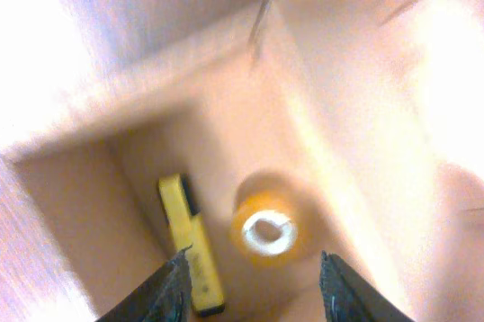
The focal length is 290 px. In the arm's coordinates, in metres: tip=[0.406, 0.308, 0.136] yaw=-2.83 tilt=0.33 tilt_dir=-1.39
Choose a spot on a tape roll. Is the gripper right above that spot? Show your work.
Tape roll: at (269, 208)
Going straight down, the gripper lands at: (249, 184)
Offset right in the picture ~ 0.015 m
Offset up in the picture ~ -0.018 m
Picture right, in the arm's axes = (cos(yaw), sin(yaw)) = (cos(-2.83), sin(-2.83)) = (-0.952, -0.307)
Picture up, in the arm's axes = (-sin(yaw), cos(yaw)) = (0.307, -0.952)
Move = offset right * picture right + offset up * picture up = 0.015 * (-0.952, -0.307) + (-0.018) * (0.307, -0.952) = (-0.020, 0.013) m
New position = tip + move = (0.406, 0.308) + (-0.020, 0.013) = (0.386, 0.321) m
Distance to move = sqrt((-0.020)**2 + 0.013**2) = 0.024 m
Lined up (within 0.02 m)? 0.024 >= 0.02, so no
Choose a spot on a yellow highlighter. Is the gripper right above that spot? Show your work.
Yellow highlighter: at (181, 208)
Going straight down, the gripper lands at: (249, 184)
Offset right in the picture ~ -0.055 m
Offset up in the picture ~ -0.019 m
Picture right, in the arm's axes = (cos(yaw), sin(yaw)) = (cos(-2.83), sin(-2.83)) = (-0.952, -0.307)
Picture up, in the arm's axes = (-sin(yaw), cos(yaw)) = (0.307, -0.952)
Move = offset right * picture right + offset up * picture up = -0.055 * (-0.952, -0.307) + (-0.019) * (0.307, -0.952) = (0.047, 0.035) m
New position = tip + move = (0.406, 0.308) + (0.047, 0.035) = (0.453, 0.343) m
Distance to move = sqrt(0.047**2 + 0.035**2) = 0.059 m
Lined up (within 0.02 m)? 0.059 >= 0.02, so no
